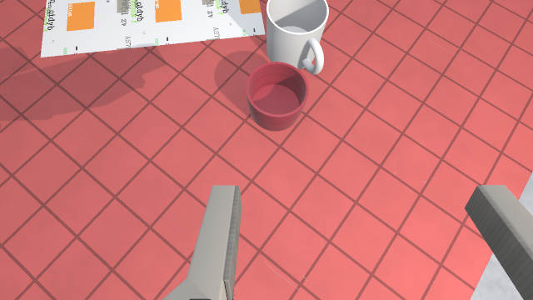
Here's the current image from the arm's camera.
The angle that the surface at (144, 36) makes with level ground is 0 degrees.
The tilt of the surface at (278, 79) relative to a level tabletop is 85 degrees.
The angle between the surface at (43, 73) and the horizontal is 0 degrees.
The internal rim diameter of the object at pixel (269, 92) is 6.4 centimetres.
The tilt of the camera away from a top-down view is 19 degrees.
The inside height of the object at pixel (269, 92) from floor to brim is 4.0 centimetres.
